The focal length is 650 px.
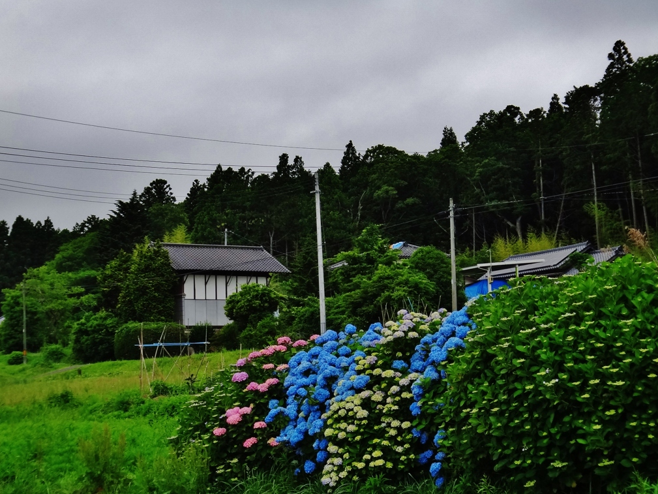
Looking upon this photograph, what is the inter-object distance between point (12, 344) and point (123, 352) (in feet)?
53.3

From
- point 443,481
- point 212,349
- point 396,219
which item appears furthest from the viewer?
point 396,219

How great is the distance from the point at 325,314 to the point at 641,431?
17.3 metres

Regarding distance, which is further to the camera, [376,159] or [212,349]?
[376,159]

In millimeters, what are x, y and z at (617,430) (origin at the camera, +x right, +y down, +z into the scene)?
(1540, 977, 3489)

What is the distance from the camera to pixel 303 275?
3044cm

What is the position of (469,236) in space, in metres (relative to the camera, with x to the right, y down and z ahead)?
(11.05, -0.82, 51.35)

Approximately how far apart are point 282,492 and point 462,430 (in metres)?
1.66

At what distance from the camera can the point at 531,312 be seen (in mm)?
4208

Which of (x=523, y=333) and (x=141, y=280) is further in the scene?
(x=141, y=280)

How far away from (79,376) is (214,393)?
18572 mm

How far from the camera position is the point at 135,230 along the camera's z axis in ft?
148

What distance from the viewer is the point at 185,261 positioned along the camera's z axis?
34965 mm

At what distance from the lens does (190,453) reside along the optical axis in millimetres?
5367

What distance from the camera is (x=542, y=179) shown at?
149 ft

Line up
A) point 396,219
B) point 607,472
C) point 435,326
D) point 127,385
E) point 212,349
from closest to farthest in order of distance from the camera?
point 607,472, point 435,326, point 127,385, point 212,349, point 396,219

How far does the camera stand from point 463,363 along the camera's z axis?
429cm

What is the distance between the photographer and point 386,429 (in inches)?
189

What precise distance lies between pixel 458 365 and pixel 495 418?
0.55 m

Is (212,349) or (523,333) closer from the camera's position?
(523,333)

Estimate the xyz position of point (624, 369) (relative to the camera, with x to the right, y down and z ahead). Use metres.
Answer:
(1.55, 0.64, 3.44)

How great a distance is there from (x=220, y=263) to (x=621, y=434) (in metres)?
32.9

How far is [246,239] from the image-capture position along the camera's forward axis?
5422cm
